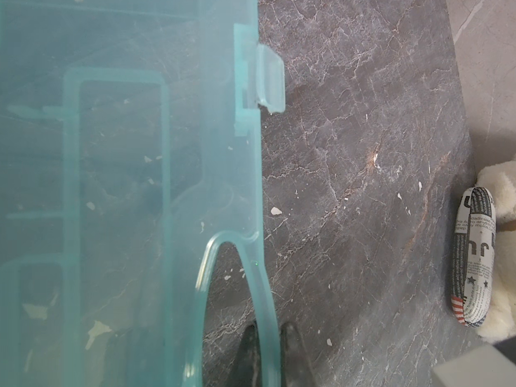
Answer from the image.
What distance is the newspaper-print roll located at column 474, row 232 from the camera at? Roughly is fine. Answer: About 33 centimetres from the camera.
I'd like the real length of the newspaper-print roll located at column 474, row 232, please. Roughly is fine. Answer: About 16 centimetres, I think.
